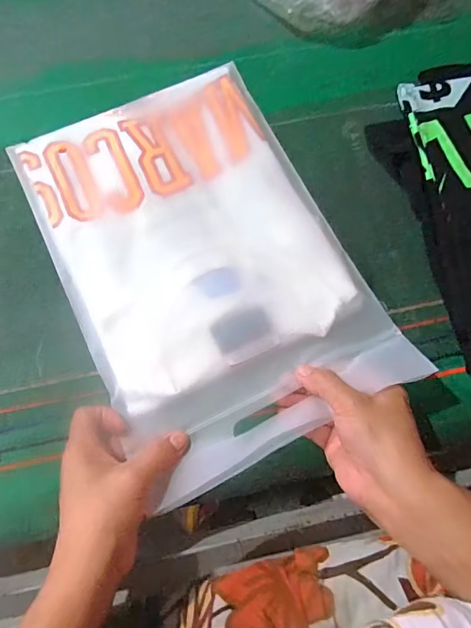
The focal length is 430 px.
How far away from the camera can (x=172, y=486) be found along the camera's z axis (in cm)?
31.8

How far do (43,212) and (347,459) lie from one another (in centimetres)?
33.5

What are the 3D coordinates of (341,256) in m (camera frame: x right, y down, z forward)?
(0.095, -0.052, 0.390)

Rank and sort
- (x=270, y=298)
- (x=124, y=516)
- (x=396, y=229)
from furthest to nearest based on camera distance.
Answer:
1. (x=396, y=229)
2. (x=270, y=298)
3. (x=124, y=516)

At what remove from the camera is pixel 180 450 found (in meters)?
0.33

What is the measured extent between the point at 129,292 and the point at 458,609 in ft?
1.03

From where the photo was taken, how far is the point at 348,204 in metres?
0.43

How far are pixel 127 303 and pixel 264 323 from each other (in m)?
0.12

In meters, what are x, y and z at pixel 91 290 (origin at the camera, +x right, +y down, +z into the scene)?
(-0.125, -0.021, 0.374)

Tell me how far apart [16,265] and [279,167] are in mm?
263

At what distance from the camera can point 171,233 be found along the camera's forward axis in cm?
38.8

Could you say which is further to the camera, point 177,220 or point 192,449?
point 177,220

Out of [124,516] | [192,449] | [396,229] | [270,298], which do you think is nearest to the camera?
[124,516]

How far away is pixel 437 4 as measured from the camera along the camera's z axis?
49.6 centimetres

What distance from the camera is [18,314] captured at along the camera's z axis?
390 millimetres

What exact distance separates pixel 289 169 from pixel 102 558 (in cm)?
35.1

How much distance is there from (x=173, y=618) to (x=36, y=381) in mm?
221

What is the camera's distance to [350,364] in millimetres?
356

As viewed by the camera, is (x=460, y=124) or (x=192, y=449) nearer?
(x=192, y=449)

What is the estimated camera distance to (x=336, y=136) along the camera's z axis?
456 mm

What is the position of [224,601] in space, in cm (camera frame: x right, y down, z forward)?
(-0.8, 21.7, 33.0)

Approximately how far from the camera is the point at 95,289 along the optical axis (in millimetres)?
373

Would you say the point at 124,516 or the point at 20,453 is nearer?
the point at 124,516
